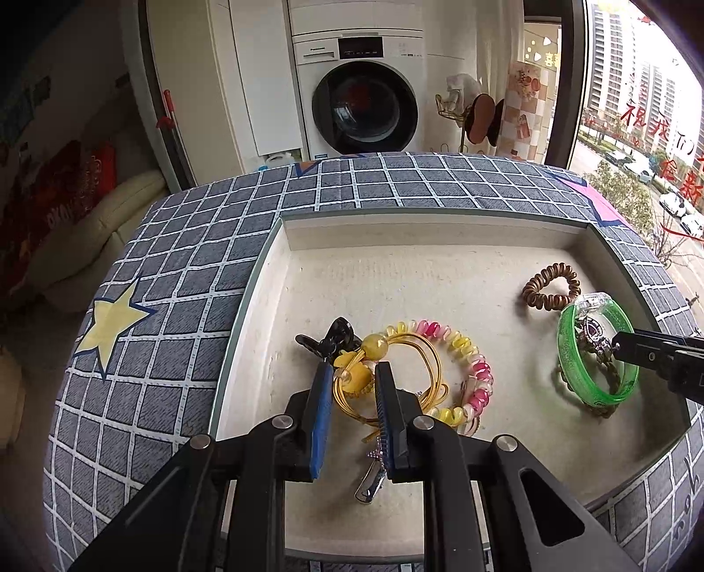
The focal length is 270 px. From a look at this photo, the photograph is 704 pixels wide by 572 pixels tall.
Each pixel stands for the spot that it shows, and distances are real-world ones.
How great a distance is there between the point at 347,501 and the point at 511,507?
8.9 cm

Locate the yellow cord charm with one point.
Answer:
(357, 378)

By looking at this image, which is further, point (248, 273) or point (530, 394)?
point (248, 273)

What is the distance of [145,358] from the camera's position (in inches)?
6.45

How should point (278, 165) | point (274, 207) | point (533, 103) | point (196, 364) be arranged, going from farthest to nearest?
point (278, 165) > point (533, 103) > point (274, 207) > point (196, 364)

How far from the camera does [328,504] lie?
0.337 feet

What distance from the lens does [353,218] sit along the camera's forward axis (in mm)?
201

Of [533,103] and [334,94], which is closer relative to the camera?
[533,103]

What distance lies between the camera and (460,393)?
132 mm

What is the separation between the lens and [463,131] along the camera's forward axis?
1.019 m

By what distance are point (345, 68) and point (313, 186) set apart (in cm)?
99.9

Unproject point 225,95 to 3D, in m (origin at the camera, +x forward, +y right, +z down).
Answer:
(0.710, -0.480, -0.764)

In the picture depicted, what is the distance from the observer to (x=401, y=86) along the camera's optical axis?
0.825 meters

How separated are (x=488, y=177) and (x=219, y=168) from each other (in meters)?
0.996

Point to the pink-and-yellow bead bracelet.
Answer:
(462, 356)

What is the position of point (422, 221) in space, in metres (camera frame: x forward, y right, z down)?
(0.200, 0.052, -0.061)

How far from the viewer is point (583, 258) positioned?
19.2 centimetres

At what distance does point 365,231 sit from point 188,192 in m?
0.327

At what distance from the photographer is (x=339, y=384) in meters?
0.125

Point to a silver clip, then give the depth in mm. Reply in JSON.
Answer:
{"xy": [372, 482], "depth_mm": 106}
